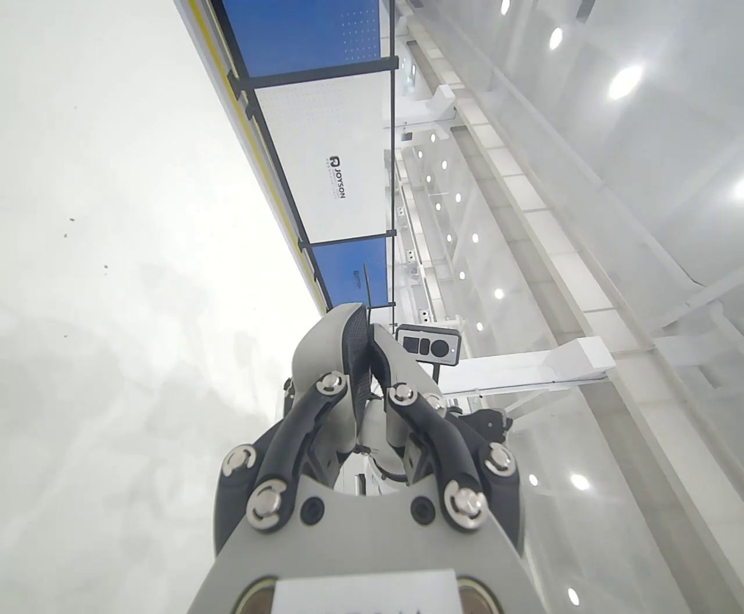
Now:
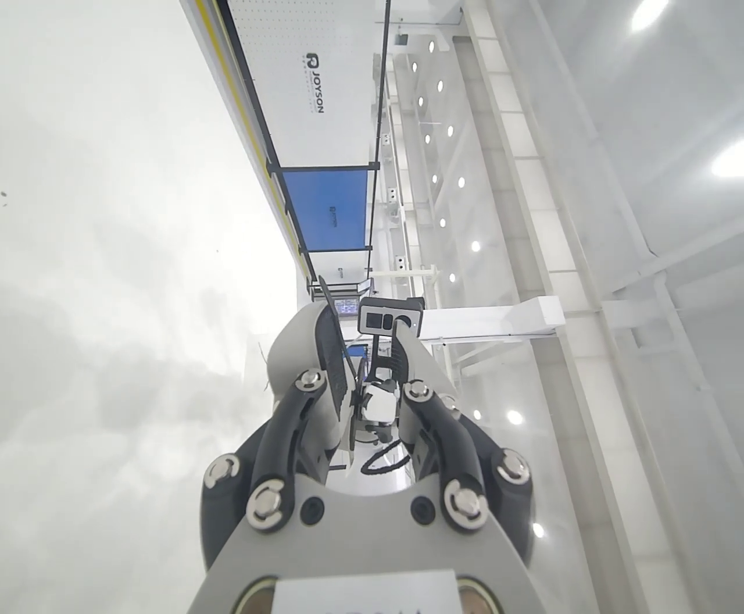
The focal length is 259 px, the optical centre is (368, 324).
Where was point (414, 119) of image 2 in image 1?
[424, 193]
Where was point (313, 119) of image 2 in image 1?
[336, 203]
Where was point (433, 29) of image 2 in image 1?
[433, 125]
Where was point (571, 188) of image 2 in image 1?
[587, 230]
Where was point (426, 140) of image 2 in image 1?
[437, 207]
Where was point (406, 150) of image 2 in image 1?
[420, 217]
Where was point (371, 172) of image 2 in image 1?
[389, 238]
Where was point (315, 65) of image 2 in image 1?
[337, 164]
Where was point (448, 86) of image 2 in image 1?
[451, 163]
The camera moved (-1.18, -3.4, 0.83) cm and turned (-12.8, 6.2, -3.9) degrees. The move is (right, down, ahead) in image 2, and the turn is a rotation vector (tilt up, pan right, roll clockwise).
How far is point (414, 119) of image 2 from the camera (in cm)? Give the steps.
In image 1: (424, 193)
Lens distortion: small
Corrected for the turn = (424, 193) rotated by (12.8, -6.2, 3.9) degrees = (413, 118)
Shift in x = 413 - 414 = -1 px, too small to triangulate
Depth ≈ 552.0 cm
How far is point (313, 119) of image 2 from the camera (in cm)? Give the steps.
In image 1: (336, 203)
Lens distortion: small
Corrected for the turn = (336, 203) rotated by (12.8, -6.2, 3.9) degrees = (312, 116)
Shift in y = 116 - 119 = -3 px, too small to triangulate
Depth ≈ 198.3 cm
